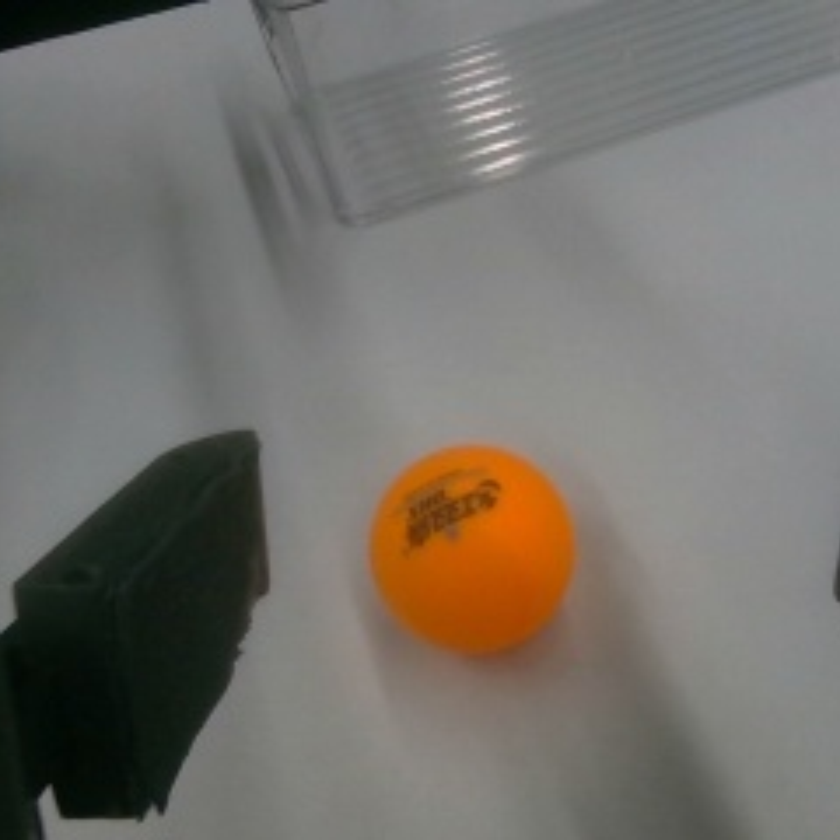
In the real world, how wide is the ball at (474, 547)? Report lengths in metres. No need to be exact.

The ball at (474, 547) measures 0.04m across.

